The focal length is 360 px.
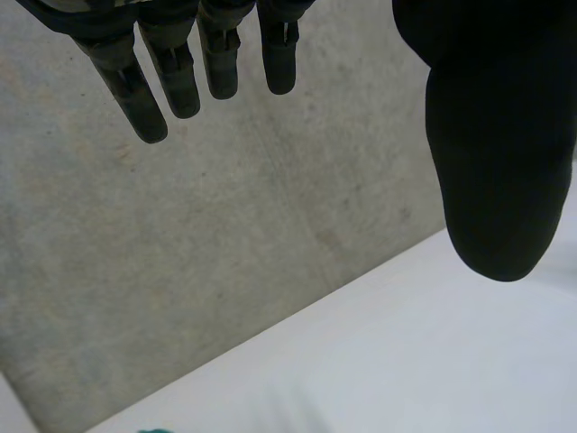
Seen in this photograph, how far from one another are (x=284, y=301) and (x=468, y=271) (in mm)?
335

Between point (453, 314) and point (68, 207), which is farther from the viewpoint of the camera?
point (68, 207)

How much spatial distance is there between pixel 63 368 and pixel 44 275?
163 millimetres

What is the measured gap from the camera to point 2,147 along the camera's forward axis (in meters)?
0.567

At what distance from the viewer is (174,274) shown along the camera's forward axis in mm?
643

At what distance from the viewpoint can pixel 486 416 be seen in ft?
0.961

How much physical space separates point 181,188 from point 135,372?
1.117 ft

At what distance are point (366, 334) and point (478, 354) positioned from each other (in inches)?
6.39

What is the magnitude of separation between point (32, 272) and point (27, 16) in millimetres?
416

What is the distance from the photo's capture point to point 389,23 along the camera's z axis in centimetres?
73.9

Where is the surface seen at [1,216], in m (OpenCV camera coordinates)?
(-0.469, -0.006, 0.571)

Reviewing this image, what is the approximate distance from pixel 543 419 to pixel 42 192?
711 millimetres

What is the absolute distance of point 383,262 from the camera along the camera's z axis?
0.749m

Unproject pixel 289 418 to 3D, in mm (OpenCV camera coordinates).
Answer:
(1, 227, 402)

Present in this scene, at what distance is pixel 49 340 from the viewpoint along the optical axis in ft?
1.949

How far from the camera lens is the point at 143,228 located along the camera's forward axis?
2.058ft

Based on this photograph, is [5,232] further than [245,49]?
No

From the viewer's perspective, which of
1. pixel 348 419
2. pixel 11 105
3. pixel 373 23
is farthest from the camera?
pixel 373 23

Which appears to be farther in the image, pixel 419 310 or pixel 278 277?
pixel 278 277

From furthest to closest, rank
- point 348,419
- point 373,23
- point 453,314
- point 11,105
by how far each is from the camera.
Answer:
point 373,23 → point 11,105 → point 453,314 → point 348,419

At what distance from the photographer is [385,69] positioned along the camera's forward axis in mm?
739

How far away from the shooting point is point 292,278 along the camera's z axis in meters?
0.700

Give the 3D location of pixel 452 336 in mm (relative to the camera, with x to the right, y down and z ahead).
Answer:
(190, 136, 410)
